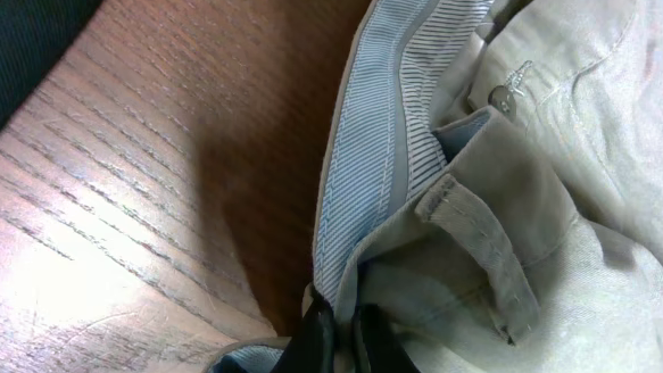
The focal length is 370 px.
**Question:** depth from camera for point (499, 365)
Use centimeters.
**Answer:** 16.1 centimeters

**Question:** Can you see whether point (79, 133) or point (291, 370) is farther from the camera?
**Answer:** Point (79, 133)

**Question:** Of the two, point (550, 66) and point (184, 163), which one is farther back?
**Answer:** Point (550, 66)

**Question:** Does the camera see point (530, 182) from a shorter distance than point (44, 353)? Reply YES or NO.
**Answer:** NO

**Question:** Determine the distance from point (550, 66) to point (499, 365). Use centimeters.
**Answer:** 13.4 centimeters

